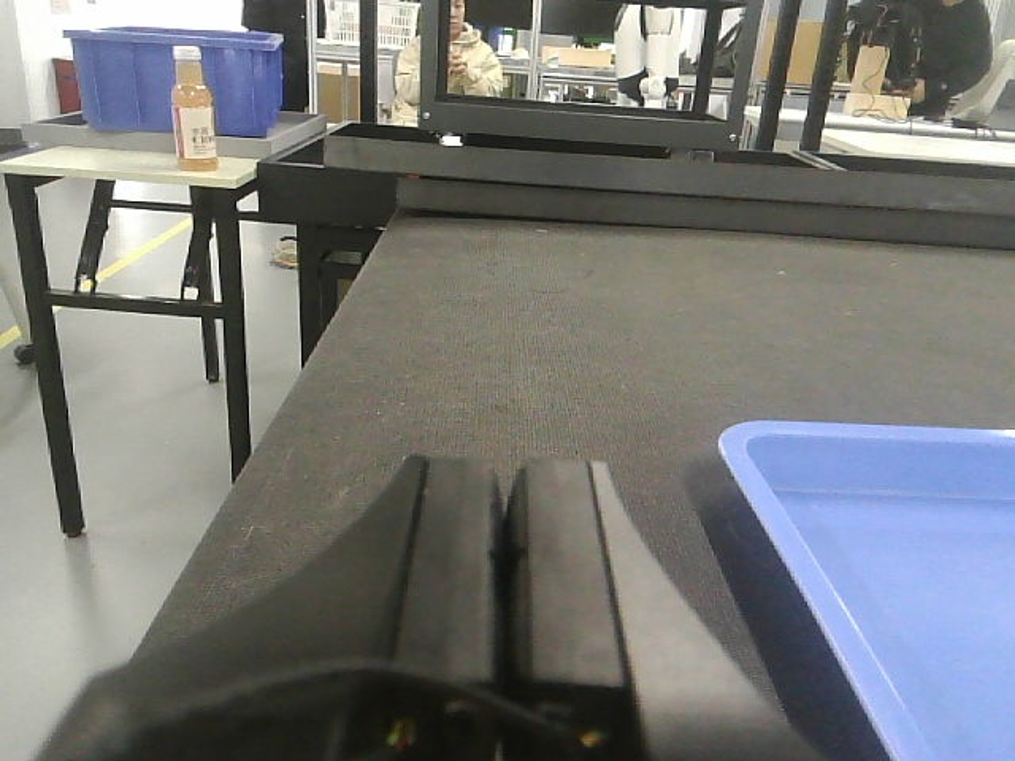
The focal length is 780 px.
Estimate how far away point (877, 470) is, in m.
0.397
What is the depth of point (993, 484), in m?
0.402
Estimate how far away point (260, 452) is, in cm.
41.7
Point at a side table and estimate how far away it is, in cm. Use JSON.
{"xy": [129, 159], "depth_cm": 125.6}
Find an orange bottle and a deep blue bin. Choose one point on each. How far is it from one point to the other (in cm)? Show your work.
Orange bottle: at (195, 108), depth ≈ 119.5 cm
Deep blue bin: at (130, 87), depth ≈ 130.0 cm
Gap in the image plane ≈ 16.0 cm
Depth gap = 130.0 - 119.5 = 10.5 cm
Straight-line distance = √(gap in the image plane² + depth gap²) = √(16.0² + 10.5²) = 19.1 cm
